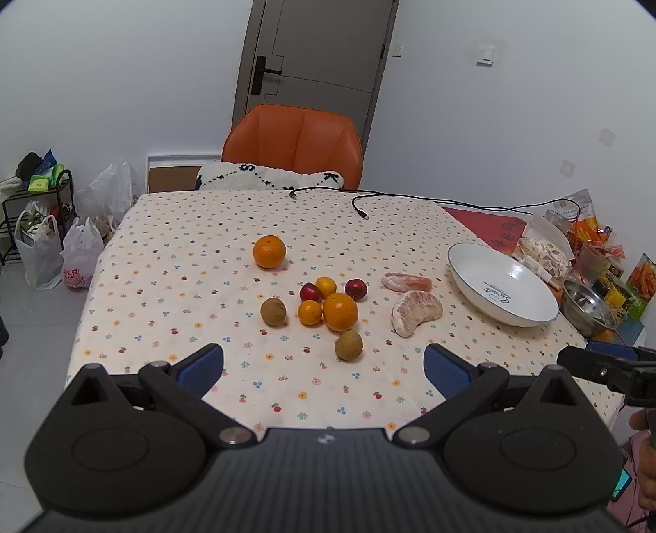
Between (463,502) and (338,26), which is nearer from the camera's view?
(463,502)

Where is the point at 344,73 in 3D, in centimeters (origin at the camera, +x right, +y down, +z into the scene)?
(11.3, -123.8, 159.0)

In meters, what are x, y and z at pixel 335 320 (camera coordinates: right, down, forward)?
(0.010, 0.046, 0.300)

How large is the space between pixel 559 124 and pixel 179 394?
123.5 centimetres

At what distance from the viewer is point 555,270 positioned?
0.52 metres

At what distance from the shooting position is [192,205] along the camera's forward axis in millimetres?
509

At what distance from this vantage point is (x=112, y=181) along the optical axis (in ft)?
4.06

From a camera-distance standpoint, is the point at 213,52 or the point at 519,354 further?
the point at 213,52

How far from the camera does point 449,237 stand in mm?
604

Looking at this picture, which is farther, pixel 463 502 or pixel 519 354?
pixel 519 354

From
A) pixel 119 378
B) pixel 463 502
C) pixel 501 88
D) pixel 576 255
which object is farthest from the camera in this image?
pixel 501 88

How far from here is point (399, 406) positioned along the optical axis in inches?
9.84

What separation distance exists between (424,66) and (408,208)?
1208mm

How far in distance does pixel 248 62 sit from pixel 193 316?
1.65 meters

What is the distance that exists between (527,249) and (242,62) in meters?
1.64

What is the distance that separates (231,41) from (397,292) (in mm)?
1680

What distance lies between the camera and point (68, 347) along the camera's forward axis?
3.073 ft

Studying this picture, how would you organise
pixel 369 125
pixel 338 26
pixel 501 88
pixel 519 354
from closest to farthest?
pixel 519 354 < pixel 501 88 < pixel 338 26 < pixel 369 125

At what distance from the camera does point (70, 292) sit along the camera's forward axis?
1156mm

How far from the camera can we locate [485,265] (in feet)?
1.61

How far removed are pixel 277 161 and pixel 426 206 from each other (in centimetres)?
55.8

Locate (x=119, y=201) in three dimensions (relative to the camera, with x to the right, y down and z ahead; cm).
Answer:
(-107.5, -37.8, 129.0)

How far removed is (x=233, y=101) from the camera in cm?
148.3
